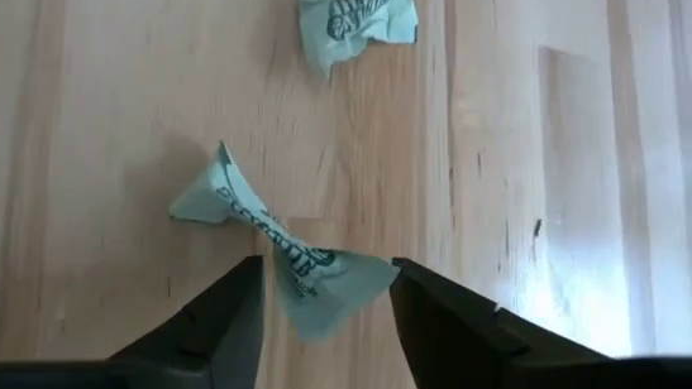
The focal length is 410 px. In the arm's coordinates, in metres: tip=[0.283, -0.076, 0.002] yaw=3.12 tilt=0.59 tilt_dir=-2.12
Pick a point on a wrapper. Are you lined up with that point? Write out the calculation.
Wrapper: at (286, 246)
Where the gripper would land: (335, 271)
Gap right in the image ≈ -0.014 m
Gap up in the image ≈ 0.006 m
Image right, in the arm's axes = (cos(yaw), sin(yaw)) = (cos(3.12), sin(3.12)) = (-1.000, 0.022)
Image up, in the arm's axes = (-sin(yaw), cos(yaw)) = (-0.022, -1.000)
Move = gap right × image right + gap up × image up = -0.014 × (-1.000, 0.022) + 0.006 × (-0.022, -1.000) = (0.014, -0.006) m
Goal = tip + move = (0.283, -0.076) + (0.014, -0.006) = (0.297, -0.082) m
Length of the move = √(0.014² + (-0.006)²) = 0.015 m
Lined up (within 0.02 m)? 0.015 < 0.02, so yes
